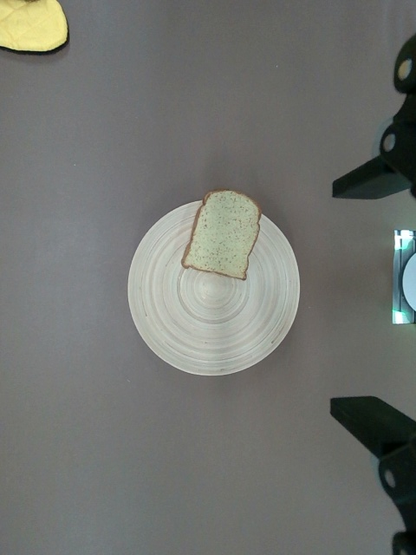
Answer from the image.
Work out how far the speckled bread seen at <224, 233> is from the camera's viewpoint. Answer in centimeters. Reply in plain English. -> Its depth is about 55.9 centimeters.
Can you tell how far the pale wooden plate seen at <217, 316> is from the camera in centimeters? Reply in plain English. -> Close to 59.7 centimeters.
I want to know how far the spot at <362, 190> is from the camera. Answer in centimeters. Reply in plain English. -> Estimated at 13.6 centimeters.
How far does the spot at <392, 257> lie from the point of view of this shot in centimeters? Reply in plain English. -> Maybe 69.1 centimeters.
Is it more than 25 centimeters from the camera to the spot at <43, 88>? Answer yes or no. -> Yes.
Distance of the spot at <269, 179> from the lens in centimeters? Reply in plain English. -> Estimated at 62.6 centimeters.
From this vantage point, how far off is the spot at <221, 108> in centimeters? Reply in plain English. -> Looks like 60.0 centimeters.
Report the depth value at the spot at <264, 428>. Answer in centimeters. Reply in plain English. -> The camera is 63.3 centimeters from the spot at <264, 428>.
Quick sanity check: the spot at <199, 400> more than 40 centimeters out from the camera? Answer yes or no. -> Yes.
